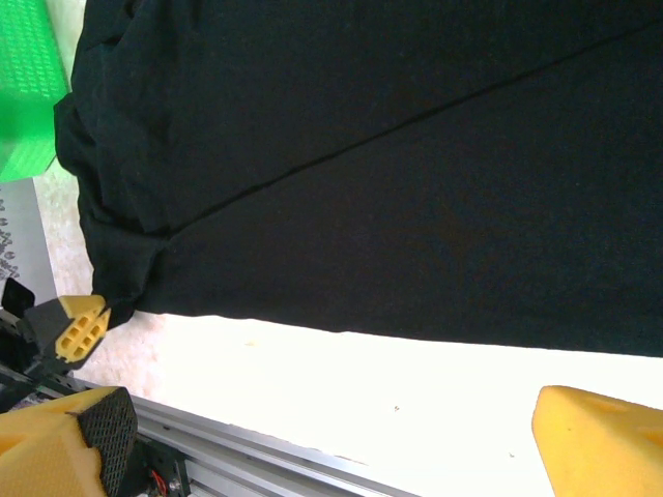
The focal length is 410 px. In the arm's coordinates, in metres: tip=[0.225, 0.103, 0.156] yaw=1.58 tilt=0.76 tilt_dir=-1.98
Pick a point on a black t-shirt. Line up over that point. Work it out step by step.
Black t-shirt: pixel (427, 170)
Where the gripper would land: (524, 287)
Gap right in the picture: about -0.054 m
Gap up in the picture: about 0.059 m
Picture right, in the arm's axes = (cos(yaw), sin(yaw)) = (cos(1.58), sin(1.58)) = (-0.009, 1.000)
Picture up, in the arm's axes = (-sin(yaw), cos(yaw)) = (-1.000, -0.009)
Move = gap right * picture right + gap up * picture up = -0.054 * (-0.009, 1.000) + 0.059 * (-1.000, -0.009) = (-0.059, -0.055) m
Goal = tip + move = (0.225, 0.103) + (-0.059, -0.055) = (0.166, 0.048) m
Distance to move = sqrt((-0.059)^2 + (-0.055)^2) = 0.081 m
Lined up before the move (within 0.02 m)? 0.081 >= 0.02, so no
